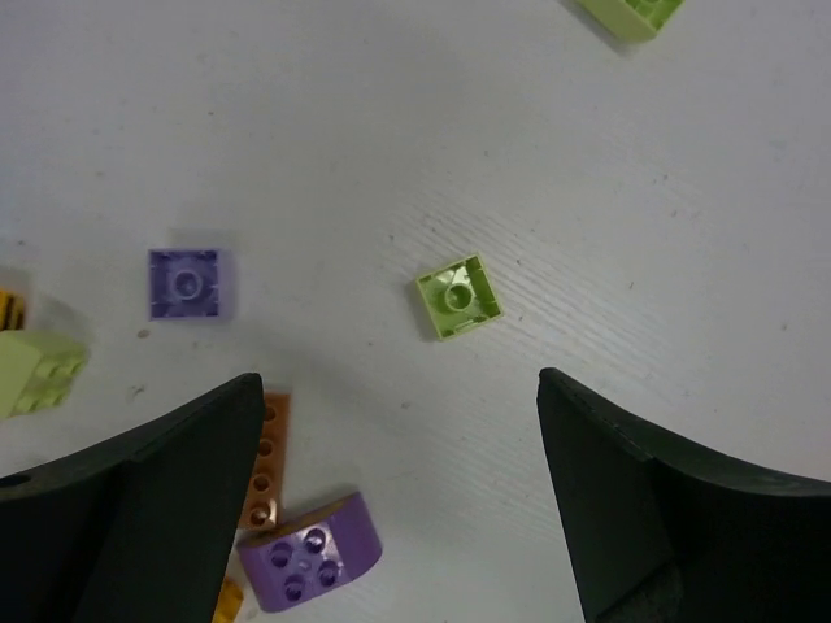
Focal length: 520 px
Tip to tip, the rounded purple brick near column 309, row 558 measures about 60 mm.
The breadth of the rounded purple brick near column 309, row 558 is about 35 mm.
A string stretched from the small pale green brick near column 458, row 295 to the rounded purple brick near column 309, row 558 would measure 135 mm.
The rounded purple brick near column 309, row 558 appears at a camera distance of 226 mm.
